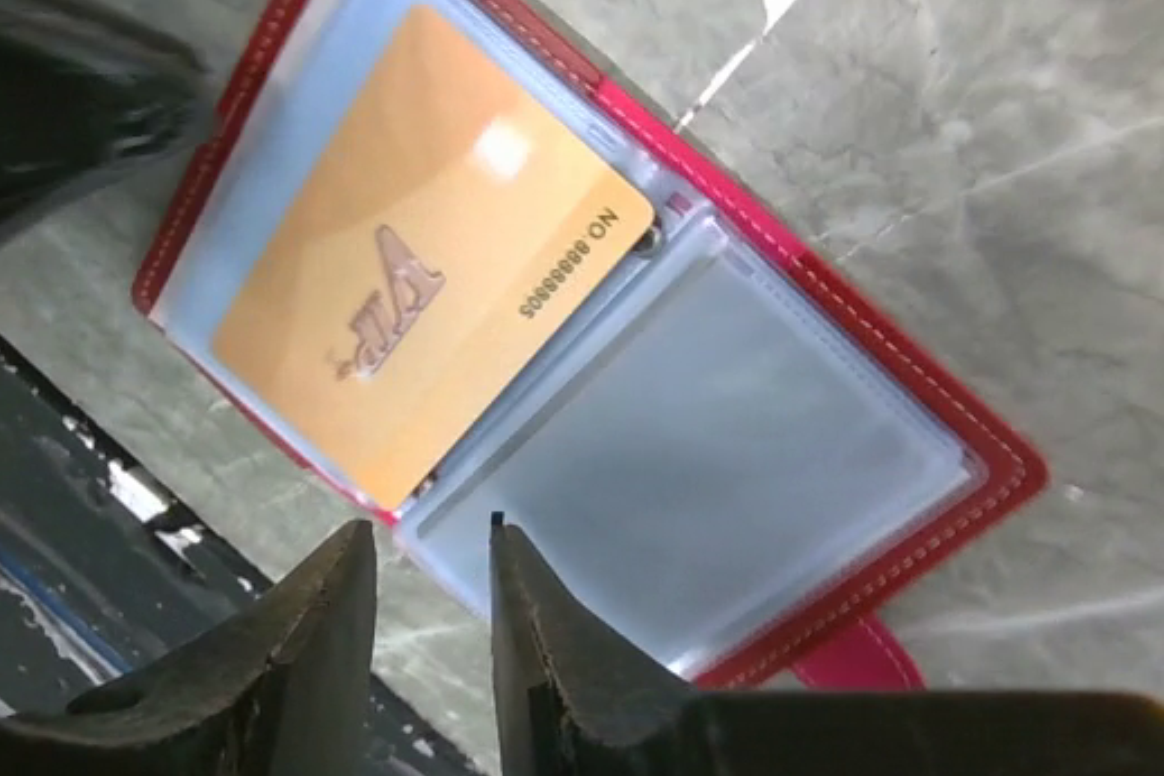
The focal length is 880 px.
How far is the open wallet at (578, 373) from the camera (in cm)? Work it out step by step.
Actual size ≈ 16.1 cm
Opposite edges: (235, 73), (857, 618)
Size in the image = √((857 − 235)² + (618 − 73)²) = 827 px
Depth = focal length × actual size ÷ size in the image = 880 × 16.1 ÷ 827 = 17.1 cm
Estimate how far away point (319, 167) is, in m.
0.166
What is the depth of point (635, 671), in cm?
8.5
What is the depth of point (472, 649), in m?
0.212
